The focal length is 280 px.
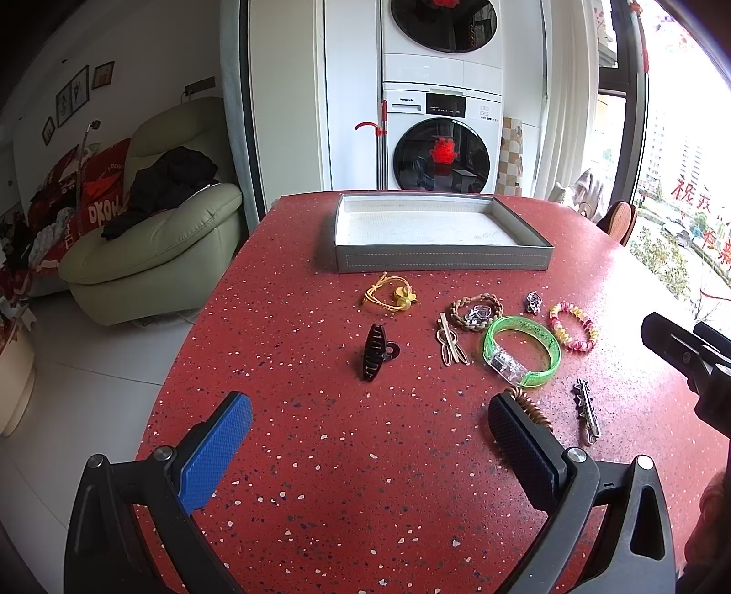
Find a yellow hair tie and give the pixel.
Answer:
(391, 294)

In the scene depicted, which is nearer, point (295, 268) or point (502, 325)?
point (502, 325)

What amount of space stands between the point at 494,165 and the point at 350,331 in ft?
4.62

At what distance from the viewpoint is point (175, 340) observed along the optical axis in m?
1.01

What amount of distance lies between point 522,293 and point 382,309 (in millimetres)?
171

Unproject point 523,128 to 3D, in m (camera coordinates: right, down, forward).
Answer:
(0.898, -1.067, 1.189)

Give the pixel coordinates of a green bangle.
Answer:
(553, 347)

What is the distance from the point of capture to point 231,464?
16.1cm

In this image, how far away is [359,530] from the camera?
0.13 metres

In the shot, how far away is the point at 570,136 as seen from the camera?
851 mm

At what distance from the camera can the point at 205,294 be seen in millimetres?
966

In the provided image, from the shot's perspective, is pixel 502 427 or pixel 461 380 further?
pixel 461 380

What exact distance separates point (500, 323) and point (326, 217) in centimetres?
35.9

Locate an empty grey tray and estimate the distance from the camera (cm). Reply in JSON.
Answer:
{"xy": [441, 262], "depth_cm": 32.8}

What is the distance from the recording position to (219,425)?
0.08 m

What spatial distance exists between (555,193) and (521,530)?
1172 mm

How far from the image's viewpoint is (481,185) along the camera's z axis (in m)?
1.30

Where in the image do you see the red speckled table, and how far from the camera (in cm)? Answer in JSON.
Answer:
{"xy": [319, 479], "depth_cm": 15.7}

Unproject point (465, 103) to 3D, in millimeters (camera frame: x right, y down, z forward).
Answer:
(465, -1001, 1015)

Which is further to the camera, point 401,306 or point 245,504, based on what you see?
point 401,306

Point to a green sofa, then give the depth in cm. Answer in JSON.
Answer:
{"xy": [151, 255], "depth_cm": 79.9}

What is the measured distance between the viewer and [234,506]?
13.7 cm
